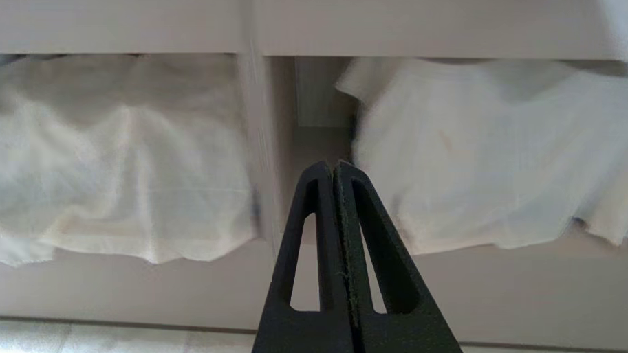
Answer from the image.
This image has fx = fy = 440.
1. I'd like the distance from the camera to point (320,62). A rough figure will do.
Around 94 cm.
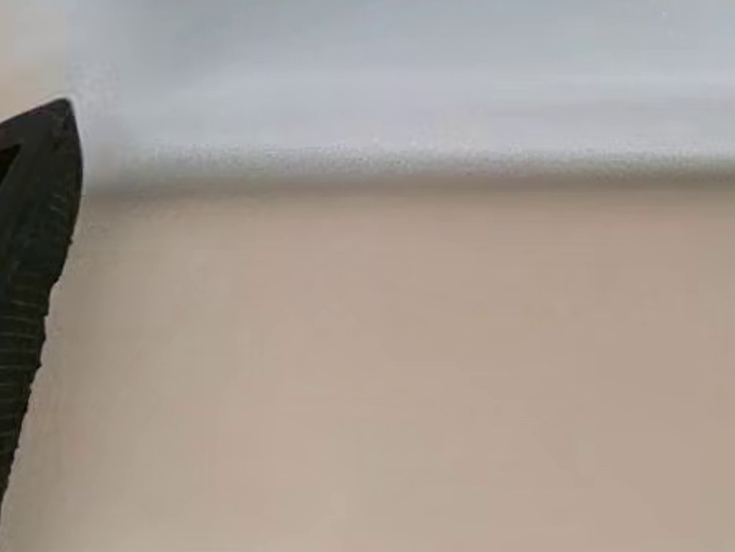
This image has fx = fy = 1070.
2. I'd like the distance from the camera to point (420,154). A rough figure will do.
Around 32 cm.
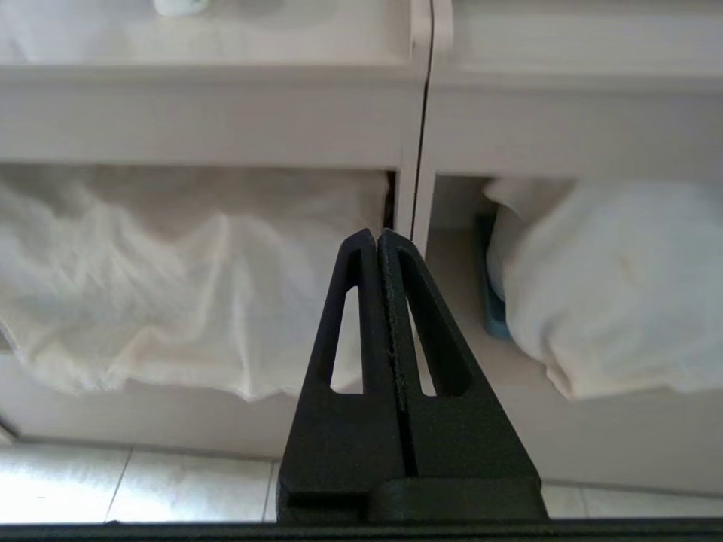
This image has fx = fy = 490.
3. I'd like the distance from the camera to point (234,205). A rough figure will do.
Around 69 cm.
